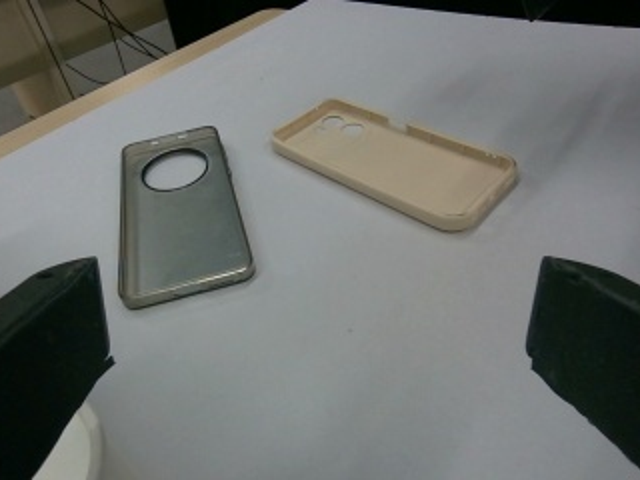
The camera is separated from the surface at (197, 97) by 43 centimetres.
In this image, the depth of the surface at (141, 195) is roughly 31 centimetres.
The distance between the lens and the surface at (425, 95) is 40 centimetres.
